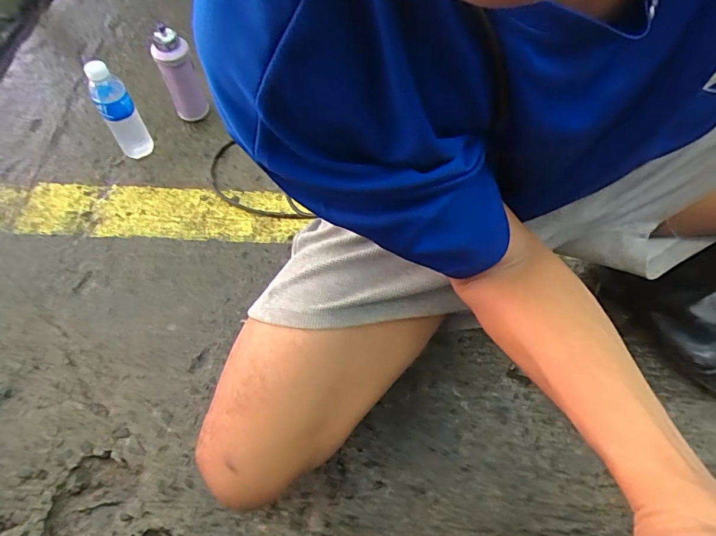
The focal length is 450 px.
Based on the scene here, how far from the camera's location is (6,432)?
59.0cm

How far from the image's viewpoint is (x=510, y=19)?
7.56 inches

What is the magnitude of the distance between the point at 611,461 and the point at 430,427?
1.255 ft

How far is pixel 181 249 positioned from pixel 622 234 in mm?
615

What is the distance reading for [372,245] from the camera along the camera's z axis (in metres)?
0.434

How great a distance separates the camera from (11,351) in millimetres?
634

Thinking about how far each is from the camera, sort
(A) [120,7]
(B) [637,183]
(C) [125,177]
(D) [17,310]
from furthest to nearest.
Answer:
(A) [120,7] → (C) [125,177] → (D) [17,310] → (B) [637,183]

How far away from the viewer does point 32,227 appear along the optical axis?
75.4cm

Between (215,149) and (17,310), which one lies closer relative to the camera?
(17,310)

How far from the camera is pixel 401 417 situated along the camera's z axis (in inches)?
23.97

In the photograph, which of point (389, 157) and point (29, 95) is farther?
point (29, 95)

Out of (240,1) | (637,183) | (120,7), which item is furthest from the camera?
(120,7)

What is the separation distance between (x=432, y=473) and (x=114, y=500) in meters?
0.394

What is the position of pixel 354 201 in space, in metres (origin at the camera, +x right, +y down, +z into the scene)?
(-0.002, -0.039, 0.265)

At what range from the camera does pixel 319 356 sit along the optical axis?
17.05 inches

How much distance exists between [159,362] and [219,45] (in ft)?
1.768

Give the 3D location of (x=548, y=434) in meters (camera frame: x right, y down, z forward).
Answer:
(0.251, 0.219, 0.598)

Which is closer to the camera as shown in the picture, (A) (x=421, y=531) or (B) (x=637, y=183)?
(B) (x=637, y=183)

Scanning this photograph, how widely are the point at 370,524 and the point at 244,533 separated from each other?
14.9 cm

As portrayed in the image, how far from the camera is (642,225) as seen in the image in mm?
444

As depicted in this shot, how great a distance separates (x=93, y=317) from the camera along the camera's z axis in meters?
0.669

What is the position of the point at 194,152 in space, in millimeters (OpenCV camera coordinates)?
(-298, -211, 824)

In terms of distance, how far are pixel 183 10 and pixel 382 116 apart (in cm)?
108.6
